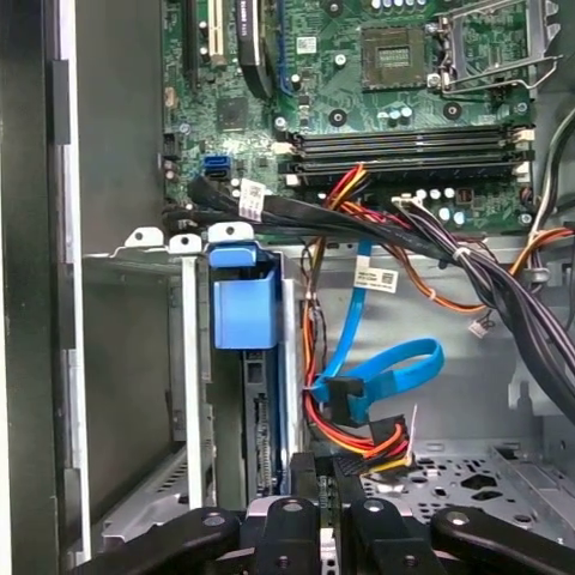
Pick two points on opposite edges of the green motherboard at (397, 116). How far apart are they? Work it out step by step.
Real size ≈ 24.4 cm
Edges: (164, 116), (531, 116)
Size in the image = 531 - 164 = 367 px
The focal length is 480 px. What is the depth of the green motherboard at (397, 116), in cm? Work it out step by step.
Depth = focal length * real size / size in the image = 480 * 24.4 / 367 = 31.9 cm
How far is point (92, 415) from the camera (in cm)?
21.2
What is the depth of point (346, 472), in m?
0.14
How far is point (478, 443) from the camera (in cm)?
32.2
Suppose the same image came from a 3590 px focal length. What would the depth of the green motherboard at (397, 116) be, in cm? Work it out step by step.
Depth = focal length * real size / size in the image = 3590 * 24.4 / 367 = 238.7 cm
